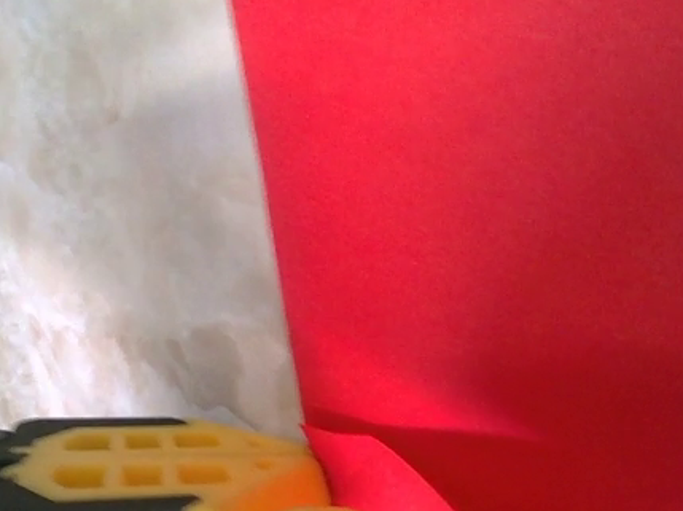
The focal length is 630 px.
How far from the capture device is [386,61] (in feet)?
0.348

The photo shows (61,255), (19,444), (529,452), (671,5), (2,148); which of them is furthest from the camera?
(2,148)

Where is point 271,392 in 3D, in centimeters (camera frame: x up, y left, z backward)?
(-3.3, 1.7, -14.9)

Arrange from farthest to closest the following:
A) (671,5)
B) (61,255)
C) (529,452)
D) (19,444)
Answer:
1. (61,255)
2. (19,444)
3. (529,452)
4. (671,5)

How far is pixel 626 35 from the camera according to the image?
79mm

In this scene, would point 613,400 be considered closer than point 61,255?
Yes

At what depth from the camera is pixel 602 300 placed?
87mm

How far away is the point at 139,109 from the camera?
16.6 cm

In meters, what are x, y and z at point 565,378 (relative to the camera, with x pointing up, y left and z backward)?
(-0.018, -0.033, -0.093)

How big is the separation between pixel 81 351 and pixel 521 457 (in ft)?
0.614

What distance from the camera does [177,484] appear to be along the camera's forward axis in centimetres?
11.7

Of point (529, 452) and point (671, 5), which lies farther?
point (529, 452)

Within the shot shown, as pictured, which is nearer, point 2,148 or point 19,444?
point 19,444

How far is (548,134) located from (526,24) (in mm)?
15

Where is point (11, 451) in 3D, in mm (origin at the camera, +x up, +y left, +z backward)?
(-41, 70, -127)

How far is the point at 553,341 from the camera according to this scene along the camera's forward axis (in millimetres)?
94

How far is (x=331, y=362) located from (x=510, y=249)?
0.164 feet

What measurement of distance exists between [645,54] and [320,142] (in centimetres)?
5.9

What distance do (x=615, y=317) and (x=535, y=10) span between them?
4.3 centimetres

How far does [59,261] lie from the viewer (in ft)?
0.759

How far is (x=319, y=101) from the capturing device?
118 millimetres

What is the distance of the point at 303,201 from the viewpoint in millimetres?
127
